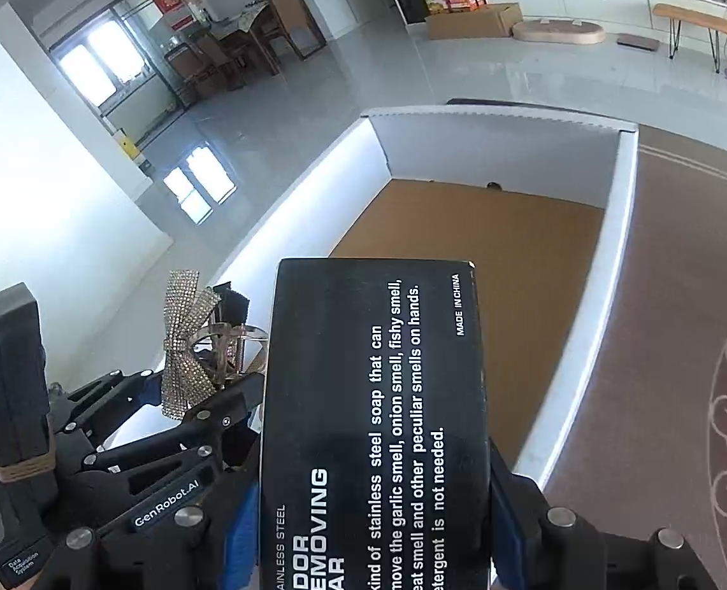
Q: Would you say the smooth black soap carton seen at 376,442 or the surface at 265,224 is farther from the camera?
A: surface at 265,224
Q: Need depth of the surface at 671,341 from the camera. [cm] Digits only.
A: 23.8
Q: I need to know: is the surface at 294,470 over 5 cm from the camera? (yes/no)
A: yes
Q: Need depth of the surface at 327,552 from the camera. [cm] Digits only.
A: 8.0
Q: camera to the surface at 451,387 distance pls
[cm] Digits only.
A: 10.0
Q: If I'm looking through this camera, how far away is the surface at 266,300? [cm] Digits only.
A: 40.3
